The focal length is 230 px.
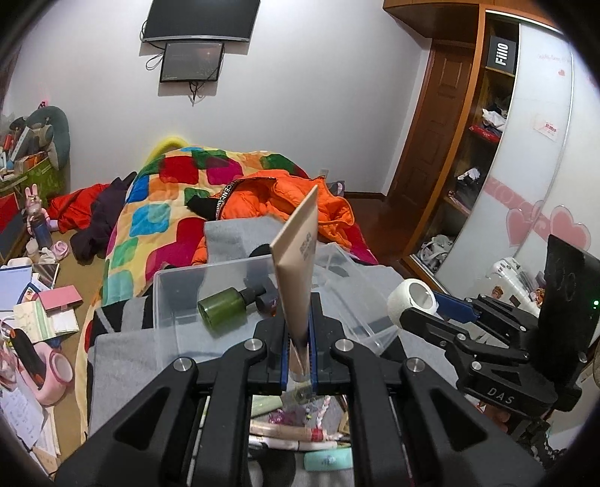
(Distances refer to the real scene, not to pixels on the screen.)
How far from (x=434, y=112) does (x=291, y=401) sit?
2.448m

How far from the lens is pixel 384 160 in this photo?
2308mm

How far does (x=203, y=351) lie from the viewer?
240 millimetres

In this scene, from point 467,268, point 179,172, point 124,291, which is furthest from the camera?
point 467,268

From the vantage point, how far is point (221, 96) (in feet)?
4.338

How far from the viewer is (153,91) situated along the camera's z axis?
3.497 feet

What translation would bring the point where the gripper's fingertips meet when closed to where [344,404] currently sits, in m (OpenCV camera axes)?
(0.048, 0.145, 0.075)

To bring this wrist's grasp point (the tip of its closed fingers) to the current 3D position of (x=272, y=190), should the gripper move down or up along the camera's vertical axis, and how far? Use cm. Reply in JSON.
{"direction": "up", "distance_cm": 16.7}

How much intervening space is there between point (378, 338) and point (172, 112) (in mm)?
1724

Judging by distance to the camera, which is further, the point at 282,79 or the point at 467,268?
the point at 282,79

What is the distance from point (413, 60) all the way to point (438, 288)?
2204 mm

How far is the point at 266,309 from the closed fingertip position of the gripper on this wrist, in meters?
0.175

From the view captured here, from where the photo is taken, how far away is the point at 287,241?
61 millimetres

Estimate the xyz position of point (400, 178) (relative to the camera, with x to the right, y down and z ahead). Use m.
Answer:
(1.100, -0.700, 2.295)

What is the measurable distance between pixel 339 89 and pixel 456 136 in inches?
41.41

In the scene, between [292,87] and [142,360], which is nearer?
[142,360]

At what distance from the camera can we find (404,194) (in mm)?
2274

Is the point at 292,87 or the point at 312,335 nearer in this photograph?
the point at 312,335

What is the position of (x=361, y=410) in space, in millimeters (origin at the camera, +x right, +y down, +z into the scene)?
(16, 45, 48)

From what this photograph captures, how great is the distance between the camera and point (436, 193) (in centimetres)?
127.2

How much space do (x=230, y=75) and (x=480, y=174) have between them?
184.2 centimetres

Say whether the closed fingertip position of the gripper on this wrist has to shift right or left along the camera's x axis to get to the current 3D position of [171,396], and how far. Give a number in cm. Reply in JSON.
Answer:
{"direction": "left", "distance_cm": 3.8}

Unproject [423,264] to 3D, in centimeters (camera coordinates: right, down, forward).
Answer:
(89.4, 16.3, 150.1)

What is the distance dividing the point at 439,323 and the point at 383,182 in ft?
8.720

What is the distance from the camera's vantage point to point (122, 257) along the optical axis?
452 mm

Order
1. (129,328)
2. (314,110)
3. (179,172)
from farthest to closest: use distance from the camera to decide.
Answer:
(314,110) > (179,172) > (129,328)

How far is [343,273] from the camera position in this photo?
0.332 m
